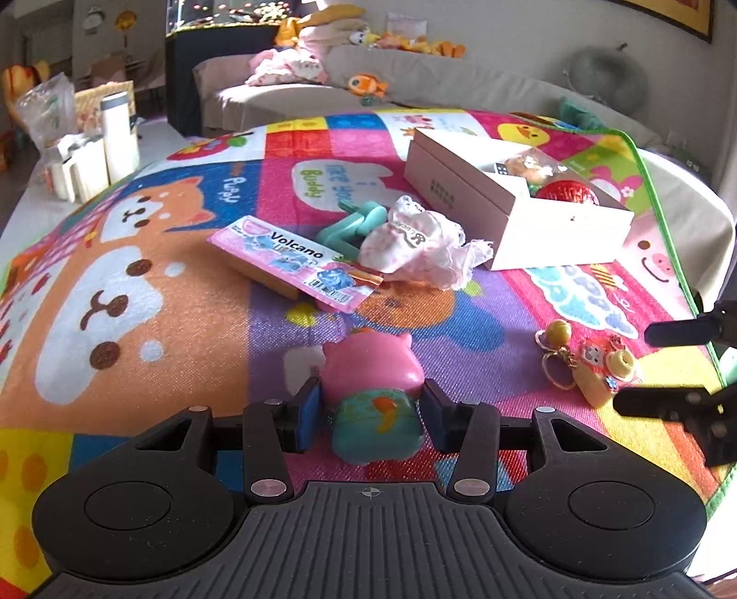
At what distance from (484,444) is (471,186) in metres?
0.252

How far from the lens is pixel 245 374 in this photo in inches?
6.70

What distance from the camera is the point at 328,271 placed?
0.690 feet

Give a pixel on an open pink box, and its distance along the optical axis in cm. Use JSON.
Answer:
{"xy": [521, 216], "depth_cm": 24.5}

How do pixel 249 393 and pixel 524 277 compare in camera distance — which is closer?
pixel 249 393

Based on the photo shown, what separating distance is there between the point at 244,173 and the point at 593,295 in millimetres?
398

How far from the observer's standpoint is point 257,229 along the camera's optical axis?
0.769ft

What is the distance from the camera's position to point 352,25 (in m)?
1.520

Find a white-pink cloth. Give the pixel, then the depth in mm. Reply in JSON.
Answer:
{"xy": [415, 244], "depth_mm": 207}

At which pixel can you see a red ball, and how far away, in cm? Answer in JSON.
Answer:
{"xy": [570, 194], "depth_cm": 28.3}

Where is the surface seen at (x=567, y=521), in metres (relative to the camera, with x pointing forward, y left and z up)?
(0.046, -0.036, -0.039)

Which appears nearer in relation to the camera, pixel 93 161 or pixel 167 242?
pixel 167 242

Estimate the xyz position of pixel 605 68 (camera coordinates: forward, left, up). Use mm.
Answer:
(815, -863, 870)

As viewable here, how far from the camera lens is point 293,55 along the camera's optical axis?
1.604m

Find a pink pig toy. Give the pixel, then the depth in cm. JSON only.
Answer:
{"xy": [368, 369], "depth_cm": 13.2}

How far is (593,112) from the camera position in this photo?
0.843 metres

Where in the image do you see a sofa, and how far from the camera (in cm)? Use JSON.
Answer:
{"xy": [286, 96], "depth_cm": 130.4}

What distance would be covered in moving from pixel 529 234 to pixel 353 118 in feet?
1.364

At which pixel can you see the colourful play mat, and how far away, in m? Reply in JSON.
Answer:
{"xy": [162, 277], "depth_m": 0.216}

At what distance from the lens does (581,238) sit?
28.5 cm

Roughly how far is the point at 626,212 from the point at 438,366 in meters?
0.283

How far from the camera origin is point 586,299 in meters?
0.267
